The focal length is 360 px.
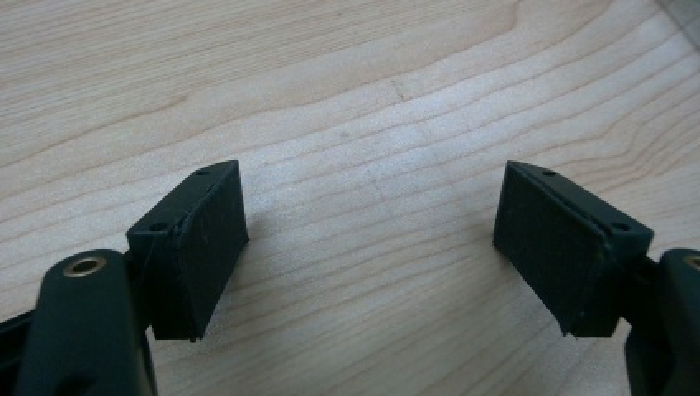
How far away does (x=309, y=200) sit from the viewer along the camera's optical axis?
108 mm

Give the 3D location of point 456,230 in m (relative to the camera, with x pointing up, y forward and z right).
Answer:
(-0.009, 0.105, 0.031)

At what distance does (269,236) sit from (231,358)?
3.3cm

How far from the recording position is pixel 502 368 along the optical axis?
8.9 cm

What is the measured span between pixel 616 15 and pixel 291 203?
149 mm

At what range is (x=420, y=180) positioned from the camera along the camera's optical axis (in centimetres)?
11.2

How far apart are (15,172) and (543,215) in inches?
5.90

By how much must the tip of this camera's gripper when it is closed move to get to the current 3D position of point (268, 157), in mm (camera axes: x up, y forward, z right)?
(8, 7, -31)

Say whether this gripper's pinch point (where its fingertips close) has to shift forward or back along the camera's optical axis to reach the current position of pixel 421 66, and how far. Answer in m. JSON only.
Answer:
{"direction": "forward", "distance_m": 0.022}

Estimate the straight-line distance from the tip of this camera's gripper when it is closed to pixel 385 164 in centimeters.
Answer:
1.1

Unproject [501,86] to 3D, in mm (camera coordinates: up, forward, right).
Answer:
(40, 127, 54)

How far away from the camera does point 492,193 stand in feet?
0.361

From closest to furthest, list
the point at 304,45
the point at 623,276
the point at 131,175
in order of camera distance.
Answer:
the point at 623,276 → the point at 131,175 → the point at 304,45

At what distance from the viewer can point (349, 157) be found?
115 millimetres

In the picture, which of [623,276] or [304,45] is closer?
[623,276]

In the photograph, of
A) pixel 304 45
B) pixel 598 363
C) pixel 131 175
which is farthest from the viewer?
pixel 304 45

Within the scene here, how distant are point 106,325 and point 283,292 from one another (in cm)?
5.0

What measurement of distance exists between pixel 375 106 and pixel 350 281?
60 mm

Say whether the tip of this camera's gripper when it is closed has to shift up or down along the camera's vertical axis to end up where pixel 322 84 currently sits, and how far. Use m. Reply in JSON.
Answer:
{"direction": "up", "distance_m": 0.035}

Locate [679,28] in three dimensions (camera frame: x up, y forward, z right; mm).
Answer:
(66, 140, 129)

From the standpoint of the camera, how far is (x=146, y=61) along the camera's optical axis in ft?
0.424

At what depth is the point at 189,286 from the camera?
67 mm

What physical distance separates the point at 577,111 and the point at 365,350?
0.349 ft

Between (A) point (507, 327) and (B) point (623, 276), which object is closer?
(B) point (623, 276)

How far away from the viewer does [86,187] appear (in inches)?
4.28

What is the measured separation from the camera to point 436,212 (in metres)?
0.107

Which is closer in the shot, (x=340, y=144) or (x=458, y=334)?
(x=458, y=334)
